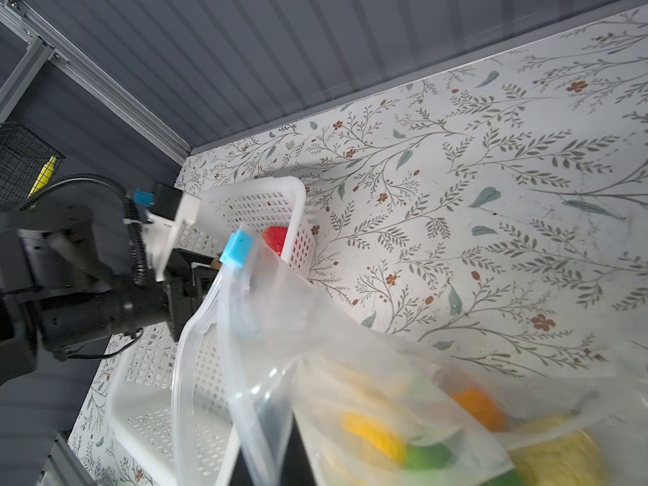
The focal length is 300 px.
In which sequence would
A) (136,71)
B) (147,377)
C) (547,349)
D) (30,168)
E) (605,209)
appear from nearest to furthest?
(547,349) → (605,209) → (147,377) → (30,168) → (136,71)

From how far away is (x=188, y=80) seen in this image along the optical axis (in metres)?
0.63

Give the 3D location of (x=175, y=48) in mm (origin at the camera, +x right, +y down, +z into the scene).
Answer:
(-300, -365, 561)

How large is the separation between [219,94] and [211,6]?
188 mm

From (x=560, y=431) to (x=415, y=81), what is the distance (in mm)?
440

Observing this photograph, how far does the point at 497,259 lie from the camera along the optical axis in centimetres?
33.8

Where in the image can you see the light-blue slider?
(237, 249)

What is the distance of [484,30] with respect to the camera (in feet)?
1.52

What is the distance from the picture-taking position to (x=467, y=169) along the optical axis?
15.49 inches

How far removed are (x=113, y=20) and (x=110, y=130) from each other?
245 mm

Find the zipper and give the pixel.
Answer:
(186, 337)

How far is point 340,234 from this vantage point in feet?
1.45

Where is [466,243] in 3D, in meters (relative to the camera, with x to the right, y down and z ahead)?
(0.150, 0.001, 0.357)

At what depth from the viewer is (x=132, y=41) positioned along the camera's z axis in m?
0.56

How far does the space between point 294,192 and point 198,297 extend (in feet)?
0.55

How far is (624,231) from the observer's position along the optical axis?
0.30 metres

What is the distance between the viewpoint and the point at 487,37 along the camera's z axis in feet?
1.53

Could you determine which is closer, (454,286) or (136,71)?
(454,286)

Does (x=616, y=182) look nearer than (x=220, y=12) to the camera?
Yes
